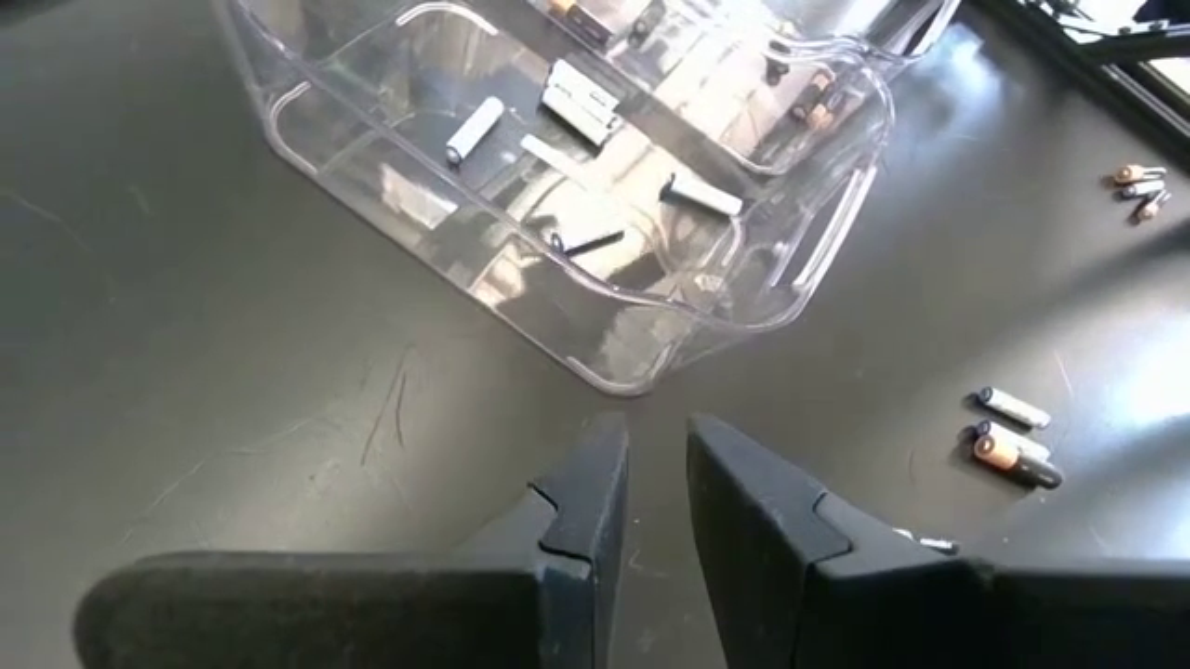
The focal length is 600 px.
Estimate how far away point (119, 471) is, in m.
0.21
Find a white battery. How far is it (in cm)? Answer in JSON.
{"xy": [688, 186], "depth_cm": 33.1}
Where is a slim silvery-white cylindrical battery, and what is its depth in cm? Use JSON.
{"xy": [476, 127], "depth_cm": 31.0}
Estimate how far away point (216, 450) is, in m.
0.22
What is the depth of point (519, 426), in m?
0.26
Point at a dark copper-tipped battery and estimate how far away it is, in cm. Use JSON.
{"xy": [997, 454], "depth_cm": 32.0}
